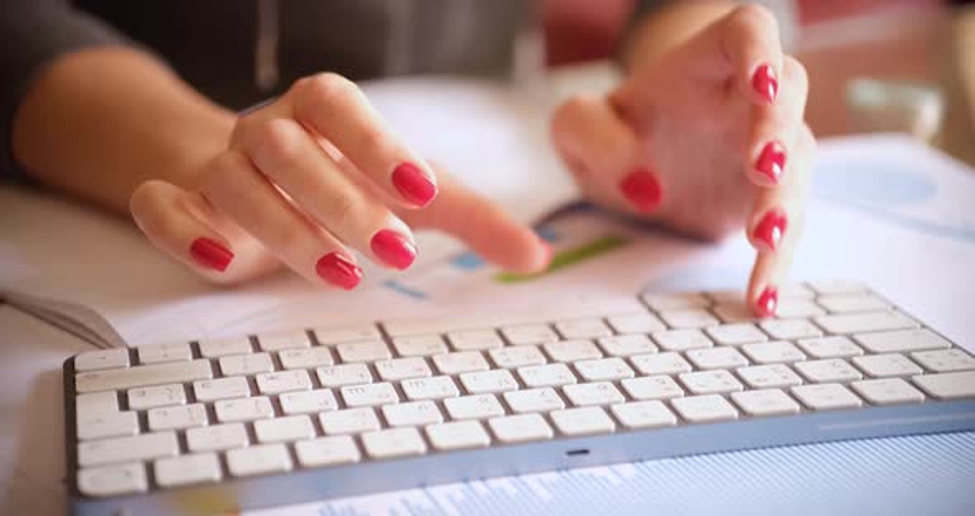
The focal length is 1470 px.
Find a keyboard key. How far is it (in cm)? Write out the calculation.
Location: (142, 376)
Opposite edges: (75, 382), (210, 369)
Apparent size = √((210 − 75)² + (382 − 369)²) = 136 px
Actual size ≈ 4.1 cm
Depth = focal length × actual size ÷ apparent size = 1470 × 4.1 ÷ 136 = 44.3 cm
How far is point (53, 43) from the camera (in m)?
0.602
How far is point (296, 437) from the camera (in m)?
0.416
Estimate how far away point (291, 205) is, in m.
0.482
